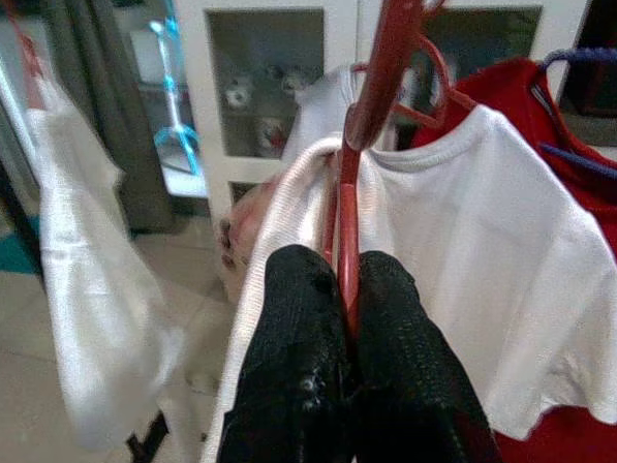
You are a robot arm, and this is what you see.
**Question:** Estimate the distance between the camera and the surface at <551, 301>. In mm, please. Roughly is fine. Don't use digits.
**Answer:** Three hundred eleven millimetres.

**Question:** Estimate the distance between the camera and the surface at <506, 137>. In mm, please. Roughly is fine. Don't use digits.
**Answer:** Two hundred ninety-five millimetres.

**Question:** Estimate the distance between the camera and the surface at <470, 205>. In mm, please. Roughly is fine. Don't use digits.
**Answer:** Three hundred twenty-one millimetres.

